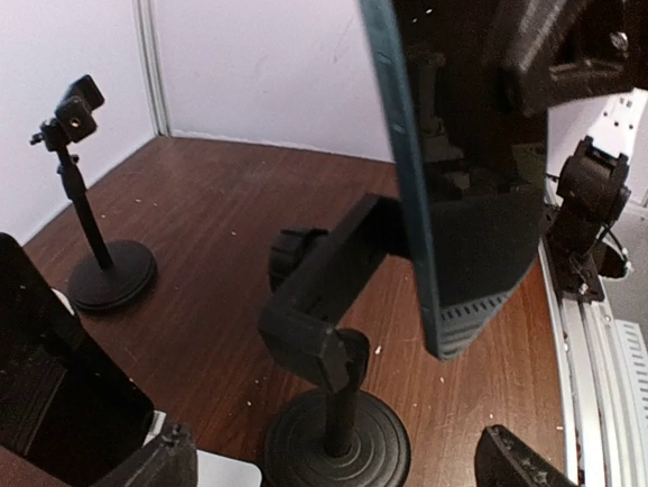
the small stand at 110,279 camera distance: 14.6 inches
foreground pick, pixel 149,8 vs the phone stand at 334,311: the phone stand at 334,311
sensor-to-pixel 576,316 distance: 14.0 inches
